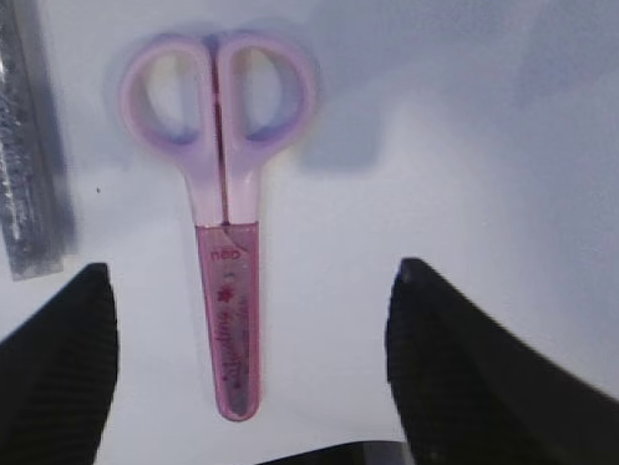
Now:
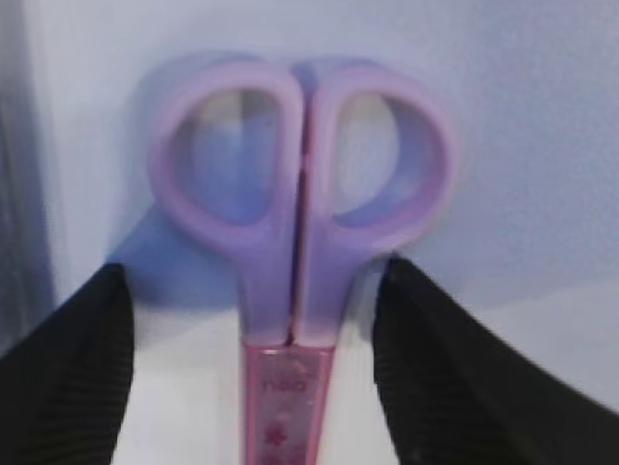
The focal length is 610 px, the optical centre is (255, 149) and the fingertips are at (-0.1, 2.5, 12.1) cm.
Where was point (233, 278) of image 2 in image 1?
[183, 181]
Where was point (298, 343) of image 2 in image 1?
[231, 222]
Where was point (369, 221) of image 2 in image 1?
[267, 136]
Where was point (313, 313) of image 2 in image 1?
[237, 201]
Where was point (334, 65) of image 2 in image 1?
[229, 33]
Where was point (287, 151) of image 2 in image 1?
[204, 92]
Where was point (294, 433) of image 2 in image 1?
[238, 290]
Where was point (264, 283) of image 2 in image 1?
[202, 181]
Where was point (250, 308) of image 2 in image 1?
[196, 201]
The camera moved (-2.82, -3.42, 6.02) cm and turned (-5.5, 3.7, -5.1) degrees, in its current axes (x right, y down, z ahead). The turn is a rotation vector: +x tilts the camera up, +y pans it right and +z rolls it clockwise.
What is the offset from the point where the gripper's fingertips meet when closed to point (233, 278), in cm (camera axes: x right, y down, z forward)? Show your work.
Match in image 1: (183, 181)
Lens distortion: small
Without the rotation = (183, 181) rotated by (5.5, -3.7, 5.1) degrees = (143, 114)
Disparity in y = 114 - 278 = -164 px
Pixels from centre = 114 - 149 = -35 px
Depth = (focal length * move down - pixels from centre * move ahead) / disparity = (610 * (-3.42) - (-35) * 6.02) / (-164) = (-2086.2 - (-210.7)) / (-164) = -1875.5 / (-164) = 11.4 cm
Right of the camera = (x - centre x) * depth / focal length = (233 - 255) * 11.4 / 610 = -0.4 cm
Down from the camera = (y - centre y) * depth / focal length = (278 - 149) * 11.4 / 610 = 2.4 cm
Offset = (right, down, depth) - fingertips = (-0.4, 2.4, 11.4) - (-0.1, 2.5, 12.1) = (-0.3, -0.1, -0.7) cm
Would the fingertips close on that exact spot? yes
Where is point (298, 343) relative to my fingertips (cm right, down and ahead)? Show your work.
Match in image 1: (231, 222)
Lens distortion: small
Without the rotation = (231, 222) rotated by (5.5, -3.7, 5.1) degrees = (188, 159)
Disparity in y = 159 - 343 = -184 px
Pixels from centre = 159 - 149 = 10 px
Depth = (focal length * move down - pixels from centre * move ahead) / disparity = (610 * (-3.42) - 10 * 6.02) / (-184) = (-2086.2 - 60.2) / (-184) = -2146.4 / (-184) = 11.7 cm
Right of the camera = (x - centre x) * depth / focal length = (298 - 255) * 11.7 / 610 = 0.8 cm
Down from the camera = (y - centre y) * depth / focal length = (343 - 149) * 11.7 / 610 = 3.7 cm
Offset = (right, down, depth) - fingertips = (0.8, 3.7, 11.7) - (-0.1, 2.5, 12.1) = (0.9, 1.2, -0.4) cm
Would the fingertips close on that exact spot? yes
